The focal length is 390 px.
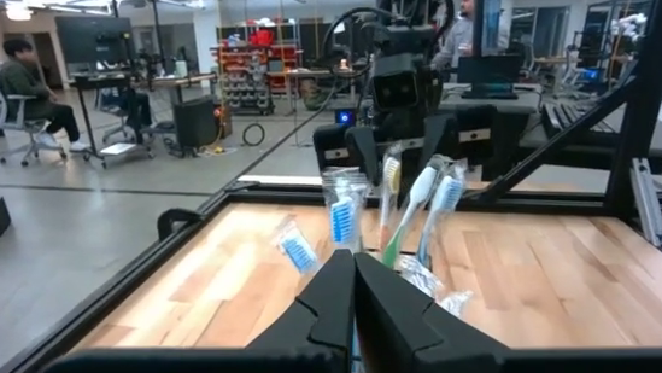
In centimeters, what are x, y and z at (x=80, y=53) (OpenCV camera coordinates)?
(-193.1, -102.1, 294.1)

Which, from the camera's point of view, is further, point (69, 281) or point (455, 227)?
point (69, 281)

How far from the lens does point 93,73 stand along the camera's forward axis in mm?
3024

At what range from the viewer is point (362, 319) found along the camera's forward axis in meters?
0.088

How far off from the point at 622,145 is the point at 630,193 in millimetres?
81

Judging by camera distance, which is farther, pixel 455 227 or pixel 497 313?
pixel 455 227

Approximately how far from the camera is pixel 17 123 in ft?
10.294

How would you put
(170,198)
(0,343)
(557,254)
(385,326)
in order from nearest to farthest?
1. (385,326)
2. (557,254)
3. (0,343)
4. (170,198)

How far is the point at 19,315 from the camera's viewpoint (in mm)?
1482

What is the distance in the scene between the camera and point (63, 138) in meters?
3.360

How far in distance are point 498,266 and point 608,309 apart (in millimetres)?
131

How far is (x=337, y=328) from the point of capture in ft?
0.209

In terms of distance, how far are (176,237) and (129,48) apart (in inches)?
123.47

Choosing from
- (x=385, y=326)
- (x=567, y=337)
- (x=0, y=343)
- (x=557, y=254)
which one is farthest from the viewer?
(x=0, y=343)

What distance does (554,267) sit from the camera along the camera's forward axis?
1.774 feet

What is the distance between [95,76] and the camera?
302.4cm

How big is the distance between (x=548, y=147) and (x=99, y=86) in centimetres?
333.5

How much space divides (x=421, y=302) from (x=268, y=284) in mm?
463

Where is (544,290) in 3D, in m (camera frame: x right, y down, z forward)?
(0.268, 0.131, 0.493)

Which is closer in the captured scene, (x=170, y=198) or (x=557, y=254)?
(x=557, y=254)

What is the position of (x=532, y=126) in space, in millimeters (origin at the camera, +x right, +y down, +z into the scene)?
(486, -145, 963)

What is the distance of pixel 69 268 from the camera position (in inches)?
70.45

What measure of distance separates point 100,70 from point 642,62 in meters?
3.431
